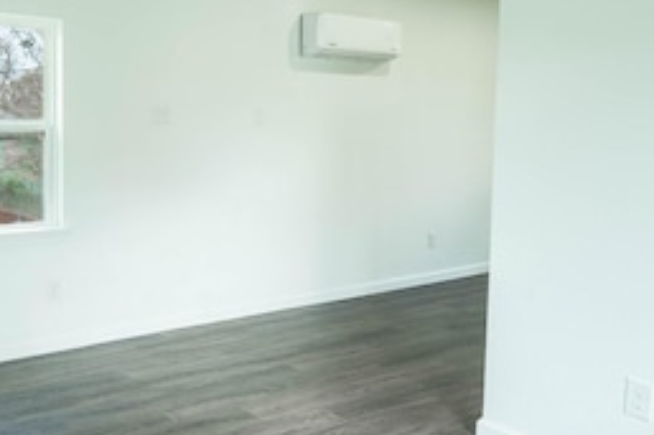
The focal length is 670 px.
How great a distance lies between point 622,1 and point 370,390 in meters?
2.05

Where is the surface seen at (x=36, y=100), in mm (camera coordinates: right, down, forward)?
(-1658, -669, 3525)

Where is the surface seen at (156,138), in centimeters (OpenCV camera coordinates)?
(-106, -49, 395)

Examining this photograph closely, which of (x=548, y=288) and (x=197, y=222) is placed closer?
(x=548, y=288)

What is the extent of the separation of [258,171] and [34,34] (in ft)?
5.64

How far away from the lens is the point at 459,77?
5.79 m

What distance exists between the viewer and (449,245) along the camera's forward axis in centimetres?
598

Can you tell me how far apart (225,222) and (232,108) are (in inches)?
29.8

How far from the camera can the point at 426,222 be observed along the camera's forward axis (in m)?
5.74

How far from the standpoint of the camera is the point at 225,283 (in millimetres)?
4461

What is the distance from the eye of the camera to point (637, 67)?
245cm

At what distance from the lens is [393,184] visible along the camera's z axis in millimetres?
5415

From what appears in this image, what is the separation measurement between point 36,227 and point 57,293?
40cm

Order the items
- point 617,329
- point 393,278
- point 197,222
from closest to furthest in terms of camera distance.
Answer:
1. point 617,329
2. point 197,222
3. point 393,278

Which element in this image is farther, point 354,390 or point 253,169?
point 253,169

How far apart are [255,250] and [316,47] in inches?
57.3

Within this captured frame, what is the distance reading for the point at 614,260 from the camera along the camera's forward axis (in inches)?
101

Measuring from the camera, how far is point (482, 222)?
622 centimetres

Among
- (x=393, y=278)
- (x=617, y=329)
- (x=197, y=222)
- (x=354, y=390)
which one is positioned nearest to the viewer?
(x=617, y=329)

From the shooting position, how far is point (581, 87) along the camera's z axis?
259 cm

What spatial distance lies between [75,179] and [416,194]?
2903 mm

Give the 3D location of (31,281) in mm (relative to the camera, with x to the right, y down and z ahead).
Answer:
(-1665, 354, 3547)
